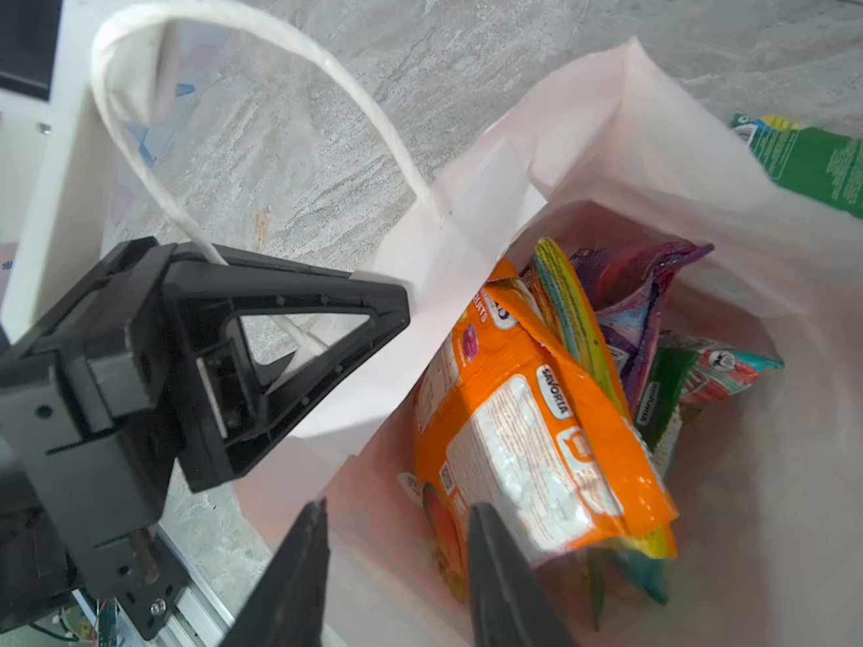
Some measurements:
Q: If this photo were printed on thin paper and viewed from the printed side, on which side would the green packet at (x=853, y=181) be: left or right?
A: right
Q: Suppose the image is cut in two down the middle and only the right piece is saved. Is the green packet at (x=853, y=181) in the saved piece?
A: yes
Q: Cropping away the upper part of the picture bit by bit, which of the snacks at (x=643, y=282) or the Savoria packet at (x=525, y=449) is the last to remain?
A: the Savoria packet
Q: After turning this image 90 degrees to the right, is the snacks at (x=643, y=282) in the top or bottom half?
A: bottom
Q: Would moving the gripper left in the camera's view bring it closer to the Savoria packet at (x=525, y=449)?
A: no
